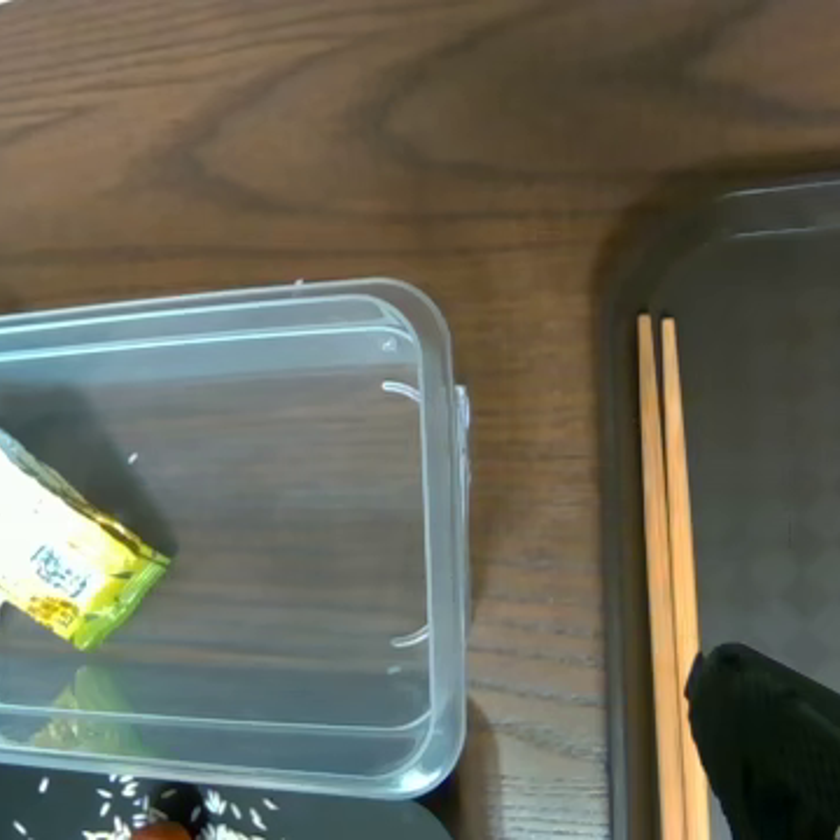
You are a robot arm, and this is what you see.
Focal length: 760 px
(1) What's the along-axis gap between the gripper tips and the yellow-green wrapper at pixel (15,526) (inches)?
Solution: Approx. 6.9 in
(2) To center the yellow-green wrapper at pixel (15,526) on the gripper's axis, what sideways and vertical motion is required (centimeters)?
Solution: Left 12.4 cm, then down 9.4 cm
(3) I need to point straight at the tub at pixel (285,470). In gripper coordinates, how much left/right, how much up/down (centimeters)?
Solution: Left 1.9 cm, then down 8.0 cm
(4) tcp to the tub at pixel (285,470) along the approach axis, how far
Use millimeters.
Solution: Approx. 195 mm
